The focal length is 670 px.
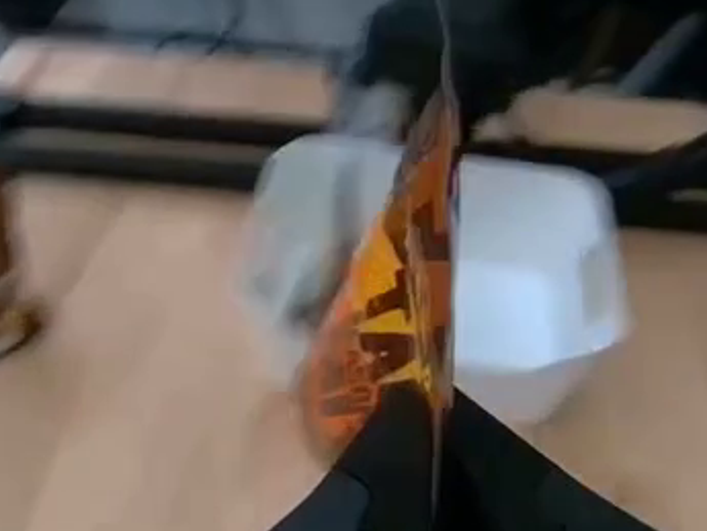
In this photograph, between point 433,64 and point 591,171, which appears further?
point 591,171

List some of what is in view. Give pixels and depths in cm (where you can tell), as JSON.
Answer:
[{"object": "packet", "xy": [390, 302]}, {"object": "white tray", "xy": [558, 292], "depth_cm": 42.7}]

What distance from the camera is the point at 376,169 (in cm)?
41.9

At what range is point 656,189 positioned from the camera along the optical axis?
465 mm

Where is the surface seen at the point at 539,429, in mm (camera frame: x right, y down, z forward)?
(106, 93, 371)

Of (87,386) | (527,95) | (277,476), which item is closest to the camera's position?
(277,476)

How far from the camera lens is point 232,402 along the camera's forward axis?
37.2 centimetres

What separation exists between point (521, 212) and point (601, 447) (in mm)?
150

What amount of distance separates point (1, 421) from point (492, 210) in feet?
1.024

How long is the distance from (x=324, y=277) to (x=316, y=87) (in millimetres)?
310

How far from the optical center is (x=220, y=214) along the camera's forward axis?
1.577 ft

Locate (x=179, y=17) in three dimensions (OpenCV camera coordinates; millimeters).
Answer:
(-601, -854, 2349)

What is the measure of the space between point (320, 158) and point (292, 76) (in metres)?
0.228

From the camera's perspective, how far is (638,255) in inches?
18.74

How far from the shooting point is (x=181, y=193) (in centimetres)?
49.4

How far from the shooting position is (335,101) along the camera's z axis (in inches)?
21.61

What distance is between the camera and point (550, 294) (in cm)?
43.7

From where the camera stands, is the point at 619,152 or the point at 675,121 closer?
the point at 619,152
